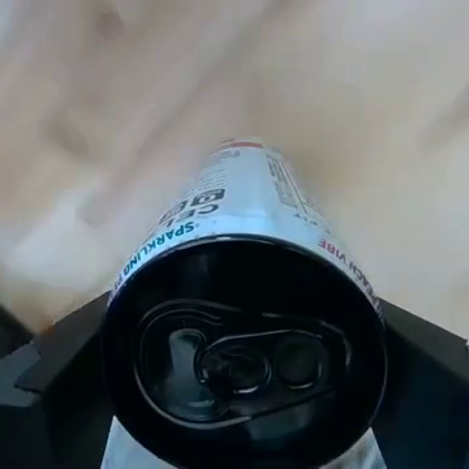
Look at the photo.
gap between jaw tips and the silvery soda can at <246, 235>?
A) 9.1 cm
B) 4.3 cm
B)
